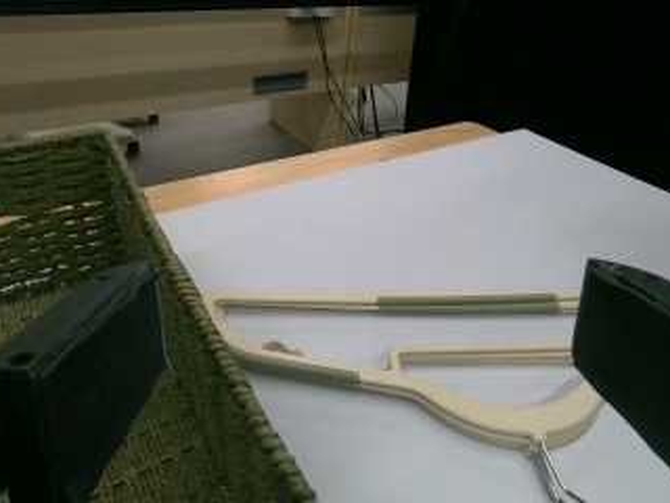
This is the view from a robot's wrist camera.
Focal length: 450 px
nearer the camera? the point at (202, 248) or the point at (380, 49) point at (202, 248)
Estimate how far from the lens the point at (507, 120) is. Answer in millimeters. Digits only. 1297
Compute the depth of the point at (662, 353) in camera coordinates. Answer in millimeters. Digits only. 74
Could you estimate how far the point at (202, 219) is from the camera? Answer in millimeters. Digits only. 440
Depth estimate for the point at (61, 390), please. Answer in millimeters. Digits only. 59
